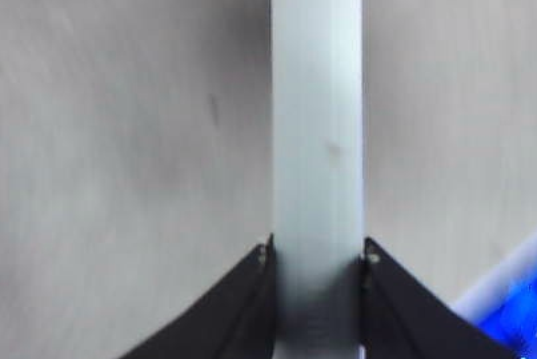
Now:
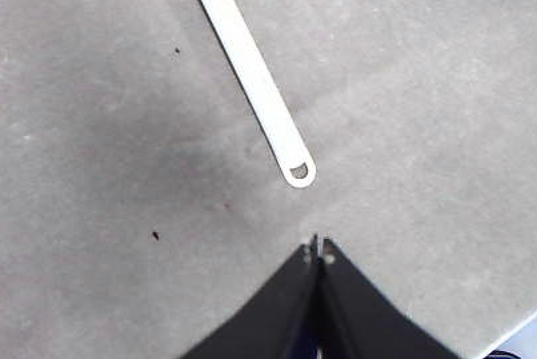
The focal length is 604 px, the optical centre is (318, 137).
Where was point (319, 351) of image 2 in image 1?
on the gripper
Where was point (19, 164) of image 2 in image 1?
[72, 56]
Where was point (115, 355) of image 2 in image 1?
[200, 239]
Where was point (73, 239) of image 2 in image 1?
[139, 128]
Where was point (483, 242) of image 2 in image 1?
out of view
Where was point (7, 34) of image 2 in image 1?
out of view
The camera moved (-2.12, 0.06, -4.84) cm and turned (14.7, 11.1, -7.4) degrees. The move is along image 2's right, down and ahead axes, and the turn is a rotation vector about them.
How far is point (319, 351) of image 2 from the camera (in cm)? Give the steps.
Same point in image 1: it moves with the camera, so can't triangulate
Depth ≈ 12.2 cm
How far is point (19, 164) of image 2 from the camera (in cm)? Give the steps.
Same point in image 1: (72, 56)
Lens distortion: small
Corrected for the turn = (72, 56) rotated by (-14.7, -11.1, 7.4) degrees = (-71, 169)
Disparity in x = -71 − 19 = -90 px
Pixels from centre = -71 − 318 = -389 px
Depth = (focal length × move right − pixels from centre × move ahead) / disparity = (604 × (-2.12) − (-389) × (-4.84)) / (-90) = (-1280.48 − 1882.76) / (-90) = -3163.24 / (-90) = 35.1 cm
